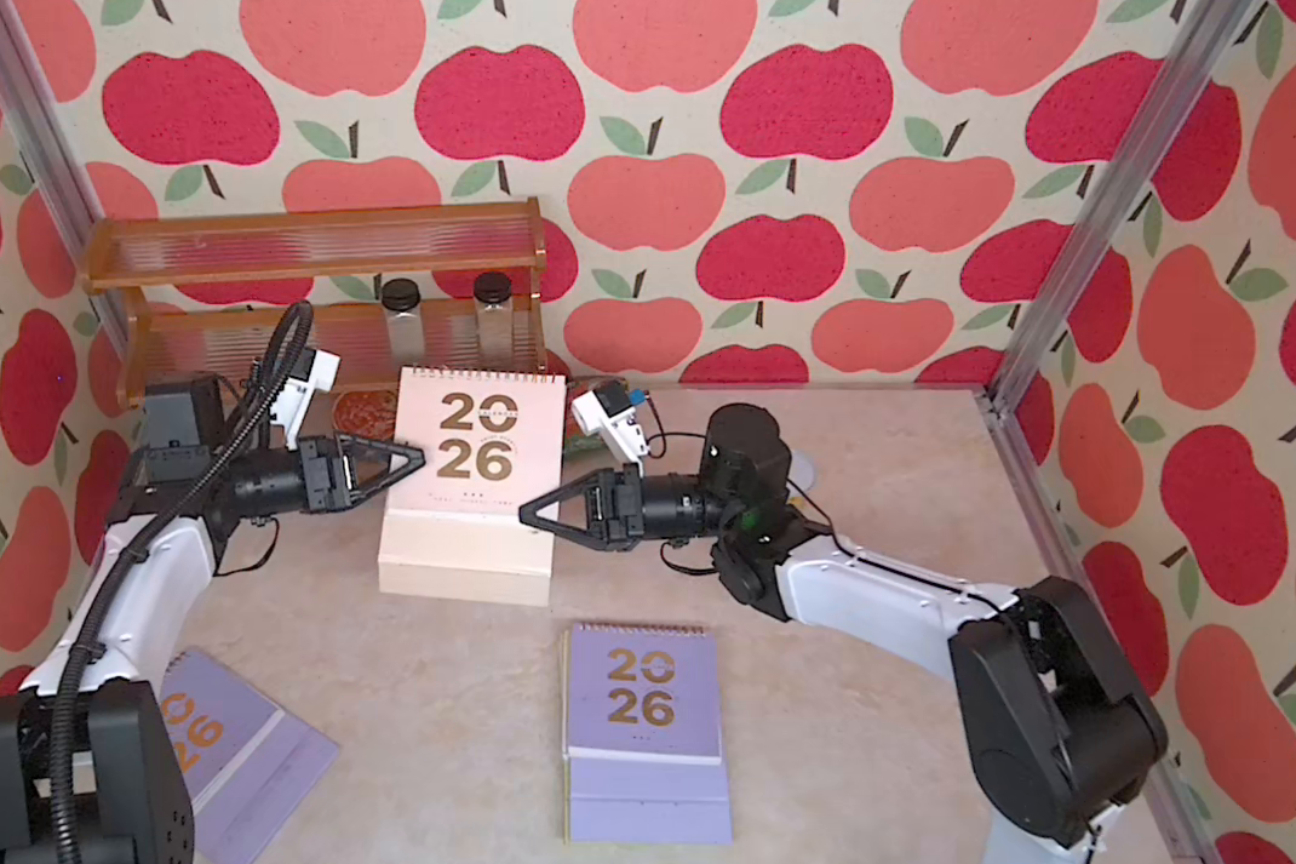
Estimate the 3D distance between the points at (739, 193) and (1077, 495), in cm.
57.6
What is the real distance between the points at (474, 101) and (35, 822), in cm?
79.6
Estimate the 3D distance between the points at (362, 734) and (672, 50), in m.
0.782
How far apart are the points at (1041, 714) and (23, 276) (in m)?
1.015
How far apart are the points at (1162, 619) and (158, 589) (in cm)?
99.9
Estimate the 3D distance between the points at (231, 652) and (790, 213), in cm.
82.5
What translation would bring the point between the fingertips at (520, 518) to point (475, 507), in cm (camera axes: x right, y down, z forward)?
-3.9, -0.9, 0.2
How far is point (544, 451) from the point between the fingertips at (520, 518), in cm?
6.4
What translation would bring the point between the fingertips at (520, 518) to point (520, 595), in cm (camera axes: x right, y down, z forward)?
0.0, 6.8, 0.6
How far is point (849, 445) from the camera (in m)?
1.164
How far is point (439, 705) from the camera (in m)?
0.937
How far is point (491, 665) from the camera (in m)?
0.969
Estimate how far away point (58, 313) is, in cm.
102.7
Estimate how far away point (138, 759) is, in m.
0.451
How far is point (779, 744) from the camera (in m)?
0.918
